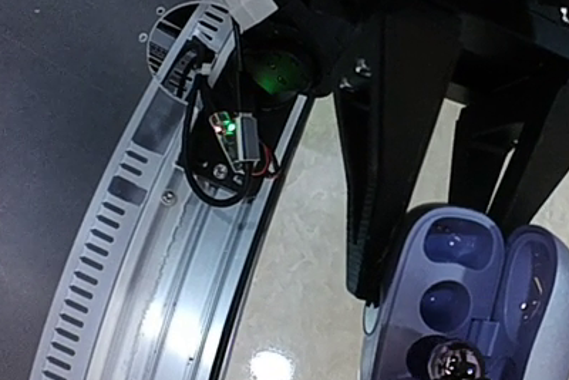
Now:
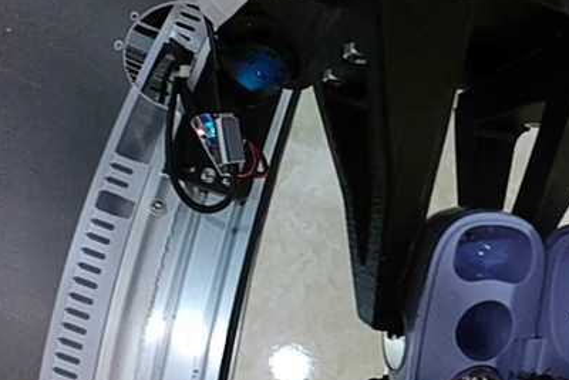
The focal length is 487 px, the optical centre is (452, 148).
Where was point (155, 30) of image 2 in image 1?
[178, 28]
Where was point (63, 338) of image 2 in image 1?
[64, 314]
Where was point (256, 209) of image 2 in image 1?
[263, 209]
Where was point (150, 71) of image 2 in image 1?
[170, 66]
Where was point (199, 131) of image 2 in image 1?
[217, 128]
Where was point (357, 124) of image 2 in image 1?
moved
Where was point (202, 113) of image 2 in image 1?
[221, 111]
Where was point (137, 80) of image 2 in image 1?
[158, 73]
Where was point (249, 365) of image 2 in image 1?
[243, 356]
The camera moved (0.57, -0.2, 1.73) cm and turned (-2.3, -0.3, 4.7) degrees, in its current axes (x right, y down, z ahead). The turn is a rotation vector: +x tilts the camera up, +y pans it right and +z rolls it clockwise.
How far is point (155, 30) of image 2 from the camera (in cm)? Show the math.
Match in image 1: (178, 28)
Lens distortion: too large to triangulate
Estimated depth ≈ 34.2 cm
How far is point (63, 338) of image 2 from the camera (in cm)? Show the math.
Match in image 1: (64, 314)
Lens distortion: too large to triangulate
Estimated depth ≈ 23.8 cm
